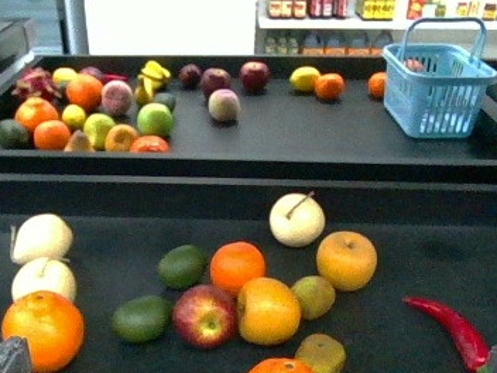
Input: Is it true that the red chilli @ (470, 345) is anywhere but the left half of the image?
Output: yes
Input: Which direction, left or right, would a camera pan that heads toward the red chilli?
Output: right
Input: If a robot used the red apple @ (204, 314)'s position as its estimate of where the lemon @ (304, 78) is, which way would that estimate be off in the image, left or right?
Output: left
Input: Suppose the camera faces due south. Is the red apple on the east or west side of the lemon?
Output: east
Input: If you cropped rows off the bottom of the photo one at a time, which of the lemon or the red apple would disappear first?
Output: the red apple
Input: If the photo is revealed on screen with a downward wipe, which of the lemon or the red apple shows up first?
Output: the lemon
